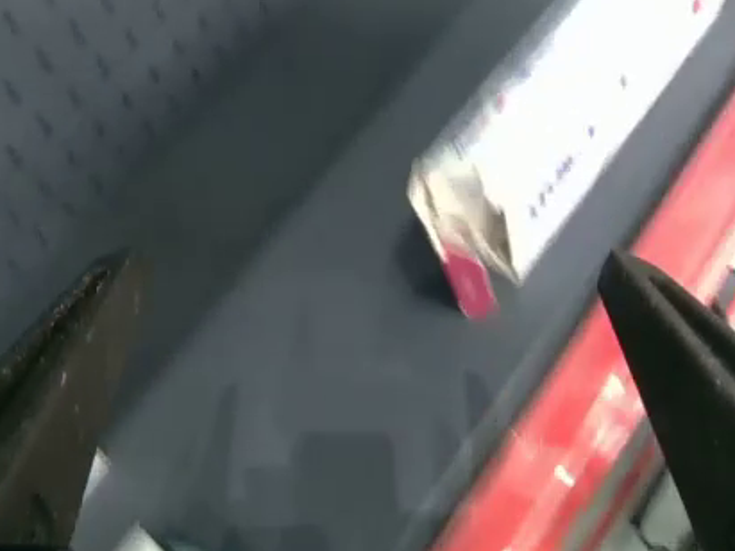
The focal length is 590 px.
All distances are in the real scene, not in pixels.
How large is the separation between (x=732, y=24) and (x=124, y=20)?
1.100 feet

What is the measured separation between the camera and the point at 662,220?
10.84 inches

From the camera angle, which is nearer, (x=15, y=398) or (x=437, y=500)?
(x=15, y=398)

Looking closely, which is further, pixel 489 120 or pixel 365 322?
pixel 365 322

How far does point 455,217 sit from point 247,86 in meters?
0.220

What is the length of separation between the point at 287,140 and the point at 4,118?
0.161 metres

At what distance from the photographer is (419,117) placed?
34.3cm

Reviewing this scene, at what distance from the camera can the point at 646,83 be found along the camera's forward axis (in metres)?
0.292

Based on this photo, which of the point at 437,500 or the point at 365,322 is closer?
the point at 437,500

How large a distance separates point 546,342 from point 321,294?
0.111 m

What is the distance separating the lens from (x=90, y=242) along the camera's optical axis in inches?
14.20

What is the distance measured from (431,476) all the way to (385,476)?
1.9cm

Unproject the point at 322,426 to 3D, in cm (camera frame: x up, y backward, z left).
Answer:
(-6.8, -26.1, 2.1)

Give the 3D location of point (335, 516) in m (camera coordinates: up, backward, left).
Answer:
(-0.100, -0.238, 0.014)

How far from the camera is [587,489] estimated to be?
0.251m

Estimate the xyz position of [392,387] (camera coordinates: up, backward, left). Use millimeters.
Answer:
(-50, -262, -11)

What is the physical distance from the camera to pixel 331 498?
0.796 ft

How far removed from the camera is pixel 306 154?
0.352m

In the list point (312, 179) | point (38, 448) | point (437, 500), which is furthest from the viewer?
point (312, 179)

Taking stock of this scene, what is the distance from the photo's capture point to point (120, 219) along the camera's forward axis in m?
0.364

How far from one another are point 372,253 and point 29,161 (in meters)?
0.214

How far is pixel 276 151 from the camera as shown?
36.0cm

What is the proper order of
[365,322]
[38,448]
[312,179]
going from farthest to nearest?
[312,179] > [365,322] > [38,448]
